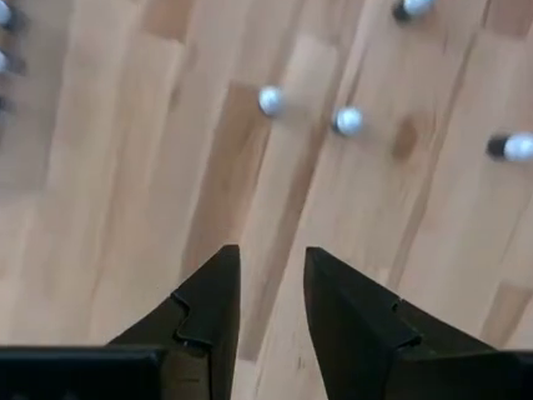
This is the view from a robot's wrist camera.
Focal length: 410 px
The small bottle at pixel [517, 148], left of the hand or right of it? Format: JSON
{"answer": "right"}

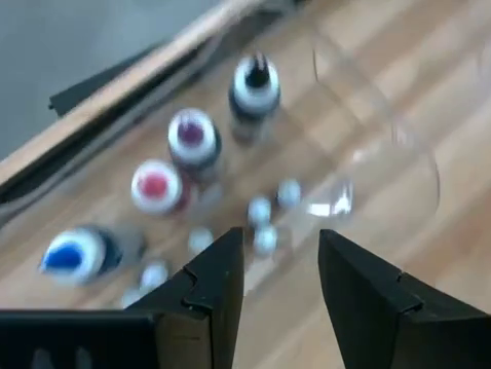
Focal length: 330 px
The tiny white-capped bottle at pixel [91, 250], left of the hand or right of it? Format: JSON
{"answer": "left"}

